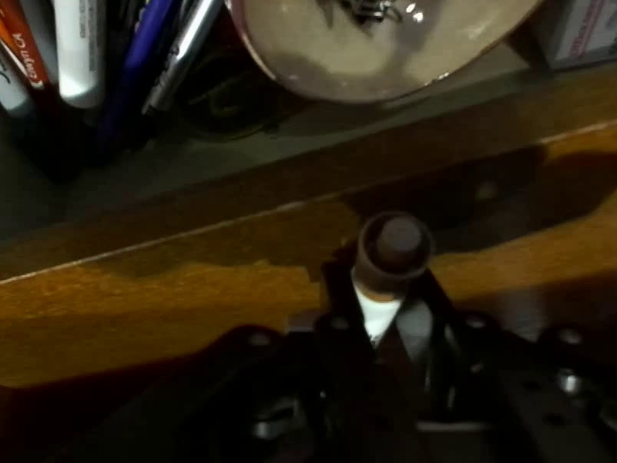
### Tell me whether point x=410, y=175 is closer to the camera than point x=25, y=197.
yes

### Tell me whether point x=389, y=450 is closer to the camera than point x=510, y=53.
yes

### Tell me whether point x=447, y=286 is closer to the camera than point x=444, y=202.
no

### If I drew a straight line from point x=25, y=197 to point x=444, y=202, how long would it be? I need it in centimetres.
My estimate is 18.9 centimetres.

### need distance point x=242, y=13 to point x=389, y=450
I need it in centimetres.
Roughly 12.1 centimetres.

